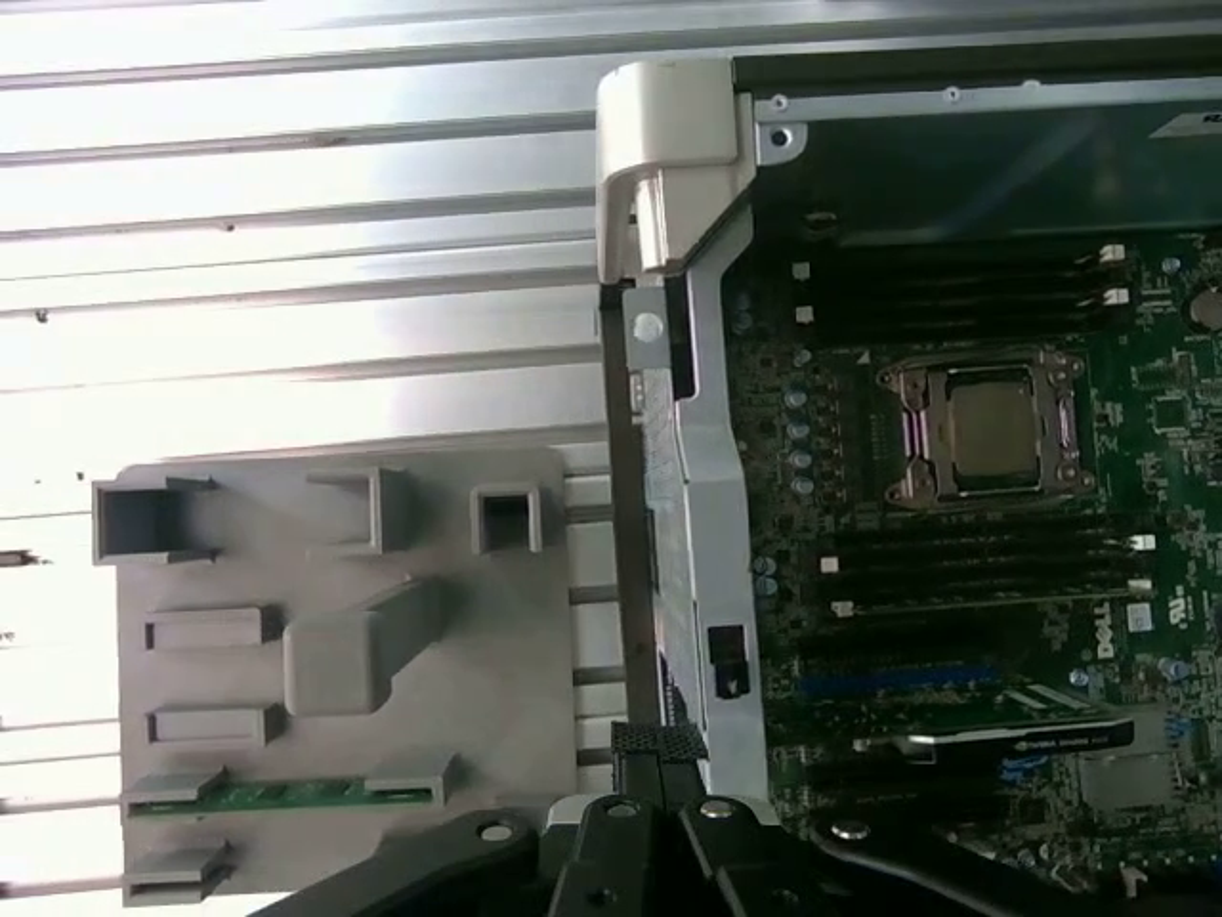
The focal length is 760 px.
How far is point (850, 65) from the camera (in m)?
0.212
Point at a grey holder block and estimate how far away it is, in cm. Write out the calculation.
Location: (346, 658)
Opposite edges: (349, 610), (381, 706)
Size in the image = √((381 - 349)² + (706 - 610)²) = 101 px
Real size ≈ 3.1 cm
Distance from the camera = focal length × real size / size in the image = 760 × 3.1 / 101 = 23.3 cm
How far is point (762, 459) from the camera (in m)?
0.358
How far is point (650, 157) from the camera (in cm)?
21.1
